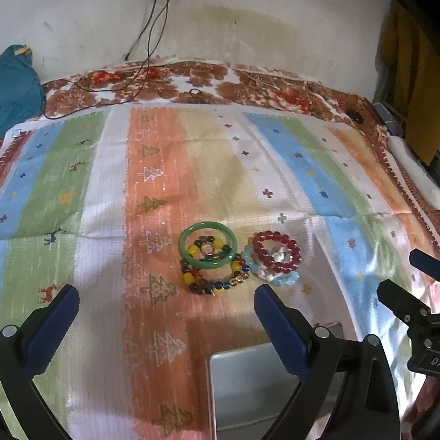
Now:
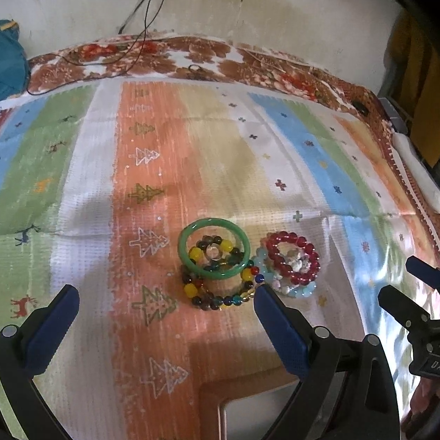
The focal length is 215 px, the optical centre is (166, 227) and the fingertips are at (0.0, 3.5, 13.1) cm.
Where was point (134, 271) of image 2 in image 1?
[143, 263]
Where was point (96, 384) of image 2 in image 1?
[107, 353]
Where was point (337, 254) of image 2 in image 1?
[320, 249]
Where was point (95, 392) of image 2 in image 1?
[106, 360]
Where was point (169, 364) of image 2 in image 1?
[170, 336]
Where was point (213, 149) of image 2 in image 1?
[209, 166]
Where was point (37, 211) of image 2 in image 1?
[62, 218]
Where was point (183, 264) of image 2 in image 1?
[183, 259]
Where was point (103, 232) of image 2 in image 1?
[118, 234]
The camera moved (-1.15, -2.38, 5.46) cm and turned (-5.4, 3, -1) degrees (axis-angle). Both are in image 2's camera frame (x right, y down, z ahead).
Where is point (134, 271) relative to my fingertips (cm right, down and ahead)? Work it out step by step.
In image 1: (143, 263)
Lens distortion: small
Corrected for the turn = (143, 263) rotated by (5.4, -3, 1) degrees = (131, 242)
Parallax in y = 242 − 271 = -29 px
Pixels from centre = 242 − 227 = 15 px
Depth = (focal length × move down − pixels from centre × move ahead) / parallax = (215 × (-2.38) − 15 × 5.46) / (-29) = (-511.7 − 81.9) / (-29) = -593.6 / (-29) = 20.5 cm
Right of the camera = (x − centre x) × depth / focal length = (134 − 166) × 20.5 / 215 = -3.1 cm
Down from the camera = (y − centre y) × depth / focal length = (271 − 227) × 20.5 / 215 = 4.2 cm
Offset = (right, down, depth) − fingertips = (-3.1, 4.2, 20.5) − (0.0, 3.5, 13.1) = (-3.1, 0.7, 7.4) cm
Would closing now pinch that exact spot? no
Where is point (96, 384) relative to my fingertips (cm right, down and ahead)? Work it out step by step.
In image 1: (107, 353)
Lens distortion: too large to triangulate
Depth by eye ≈ 14.2 cm
Right of the camera ≈ -6.1 cm
Down from the camera ≈ 13.6 cm
Offset = (right, down, depth) − fingertips = (-6.1, 13.6, 14.2) − (0.0, 3.5, 13.1) = (-6.1, 10.1, 1.1) cm
Would closing now pinch that exact spot? no
